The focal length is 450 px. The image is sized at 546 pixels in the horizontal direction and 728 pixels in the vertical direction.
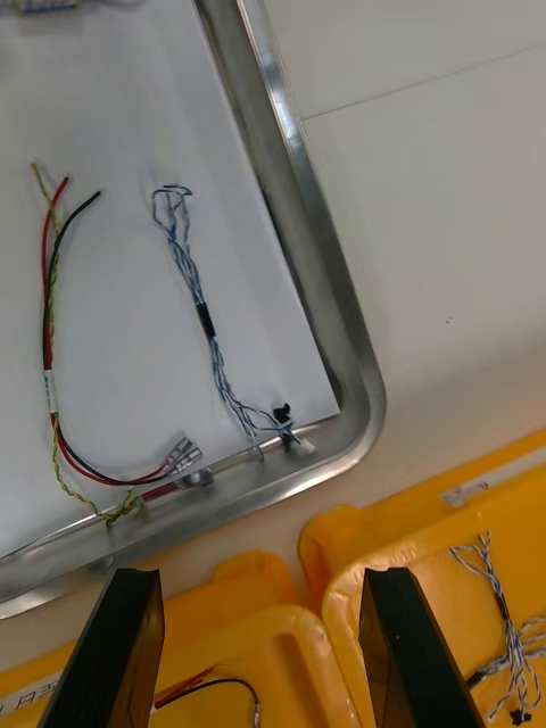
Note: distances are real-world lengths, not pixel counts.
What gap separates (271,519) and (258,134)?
0.221 m

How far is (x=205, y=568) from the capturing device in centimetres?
27.0

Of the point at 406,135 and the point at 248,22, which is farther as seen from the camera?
the point at 406,135

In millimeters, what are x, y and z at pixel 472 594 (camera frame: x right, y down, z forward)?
(147, 162, 311)

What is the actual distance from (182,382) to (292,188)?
0.121m

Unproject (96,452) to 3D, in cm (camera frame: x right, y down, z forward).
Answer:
(-9.3, 4.9, 25.0)

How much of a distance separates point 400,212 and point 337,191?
0.137 feet

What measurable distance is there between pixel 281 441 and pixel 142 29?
233 mm

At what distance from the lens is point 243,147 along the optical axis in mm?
246

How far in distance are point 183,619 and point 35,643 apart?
0.097 metres

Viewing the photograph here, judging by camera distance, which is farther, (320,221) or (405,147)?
(405,147)

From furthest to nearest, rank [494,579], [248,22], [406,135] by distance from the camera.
[494,579] → [406,135] → [248,22]

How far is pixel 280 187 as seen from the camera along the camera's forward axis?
0.796 feet

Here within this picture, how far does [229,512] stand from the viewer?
23.8cm

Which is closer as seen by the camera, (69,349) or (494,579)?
(69,349)

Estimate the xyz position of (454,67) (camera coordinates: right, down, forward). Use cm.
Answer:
(11.4, -17.6, 26.4)

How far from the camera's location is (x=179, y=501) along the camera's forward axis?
0.249 metres

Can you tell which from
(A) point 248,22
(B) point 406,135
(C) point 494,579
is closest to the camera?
(A) point 248,22

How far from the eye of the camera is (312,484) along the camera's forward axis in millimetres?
244

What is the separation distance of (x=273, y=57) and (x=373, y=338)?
0.159m

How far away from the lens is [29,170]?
0.226 metres

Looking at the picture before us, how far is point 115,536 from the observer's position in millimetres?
240

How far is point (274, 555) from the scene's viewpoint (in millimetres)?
277
